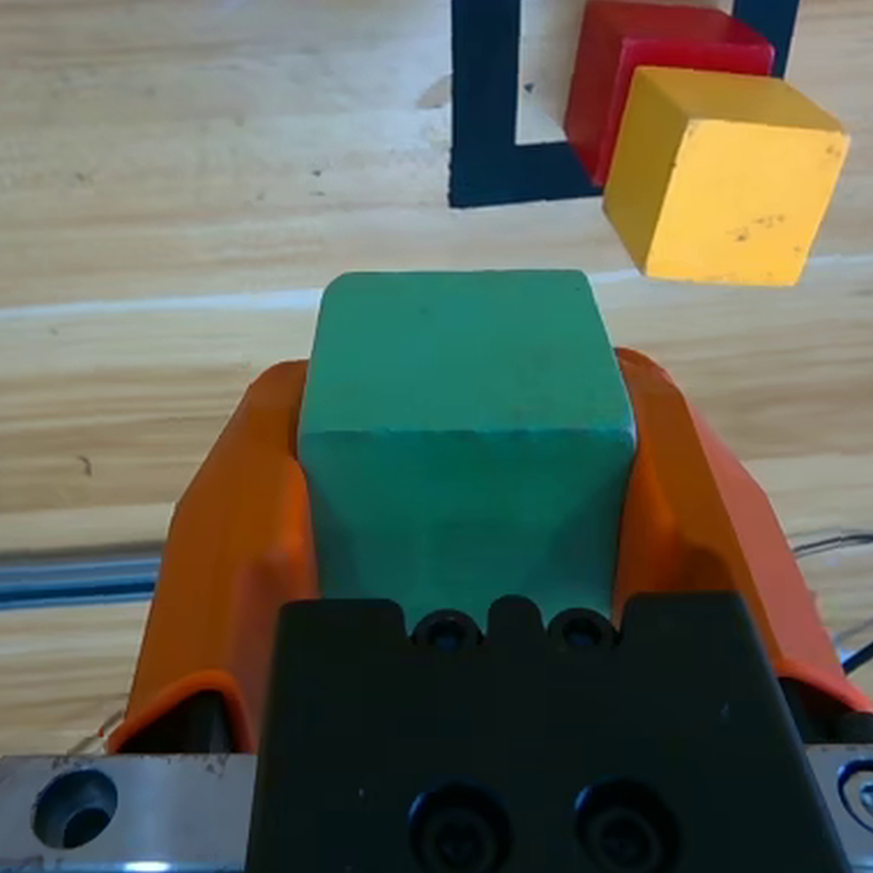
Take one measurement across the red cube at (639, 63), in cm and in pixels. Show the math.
Actual size ≈ 5.0 cm
Edges: (567, 112), (720, 10)
Size in pixels = √((720 − 567)² + (112 − 10)²) = 184 px
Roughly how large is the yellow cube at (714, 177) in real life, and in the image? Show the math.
Actual size ≈ 5.2 cm
Edges: (614, 167), (832, 189)
Size in pixels = √((832 − 614)² + (189 − 167)²) = 219 px
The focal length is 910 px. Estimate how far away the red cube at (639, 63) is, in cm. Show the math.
Depth = focal length × actual size ÷ size in pixels = 910 × 5.0 ÷ 184 = 24.7 cm
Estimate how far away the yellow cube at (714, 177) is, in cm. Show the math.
Depth = focal length × actual size ÷ size in pixels = 910 × 5.2 ÷ 219 = 21.6 cm
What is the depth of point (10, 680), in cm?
40.5
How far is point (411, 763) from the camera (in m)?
0.066
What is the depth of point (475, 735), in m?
0.068
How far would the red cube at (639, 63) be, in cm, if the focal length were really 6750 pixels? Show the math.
Depth = focal length × actual size ÷ size in pixels = 6750 × 5.0 ÷ 184 = 183.4 cm
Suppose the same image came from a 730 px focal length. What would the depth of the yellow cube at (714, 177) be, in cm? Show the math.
Depth = focal length × actual size ÷ size in pixels = 730 × 5.2 ÷ 219 = 17.3 cm
